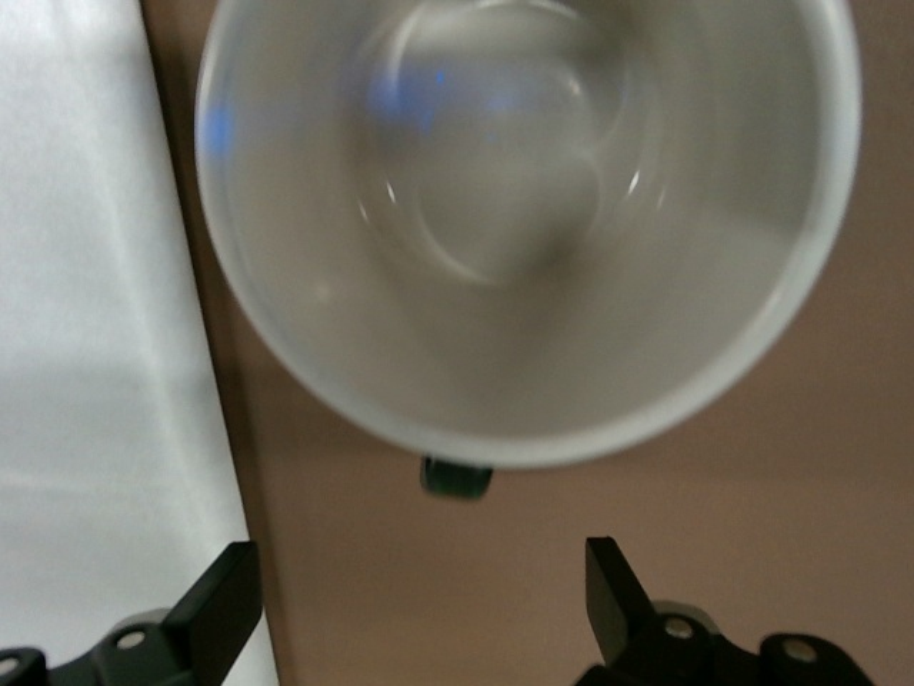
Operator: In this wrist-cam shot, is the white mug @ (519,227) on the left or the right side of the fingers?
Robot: Right.
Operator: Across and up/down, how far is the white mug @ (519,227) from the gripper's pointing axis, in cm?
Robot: 2.9 centimetres to the right, then 9.4 centimetres up.
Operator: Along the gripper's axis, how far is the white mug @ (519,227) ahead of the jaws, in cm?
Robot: ~1.7 centimetres.
